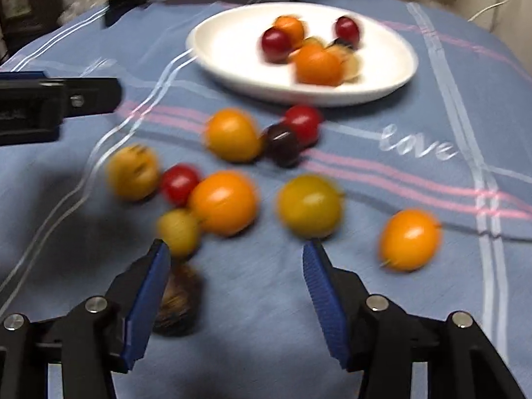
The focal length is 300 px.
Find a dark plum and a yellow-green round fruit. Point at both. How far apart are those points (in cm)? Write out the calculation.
Dark plum: at (282, 144), depth: about 20.8 cm
Yellow-green round fruit: at (310, 205), depth: about 16.0 cm
Offset in the image plane: about 3.8 cm
Depth offset = 20.8 - 16.0 = 4.8 cm
Total distance = sqrt(offset in the image plane^2 + depth offset^2) = sqrt(3.8^2 + 4.8^2) = 6.1 cm
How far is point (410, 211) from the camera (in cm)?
15.5
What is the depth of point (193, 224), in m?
0.170
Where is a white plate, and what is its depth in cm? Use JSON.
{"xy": [233, 44], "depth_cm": 35.1}
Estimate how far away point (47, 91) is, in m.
0.080
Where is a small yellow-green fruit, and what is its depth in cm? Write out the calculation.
Pixel: (178, 232)
Edges: (166, 213), (195, 251)
Apparent size = sqrt((195 - 166)^2 + (251 - 213)^2) = 48 px
True size: about 2.7 cm
Distance from the camera = focal length * true size / apparent size = 300 * 2.7 / 48 = 16.9 cm
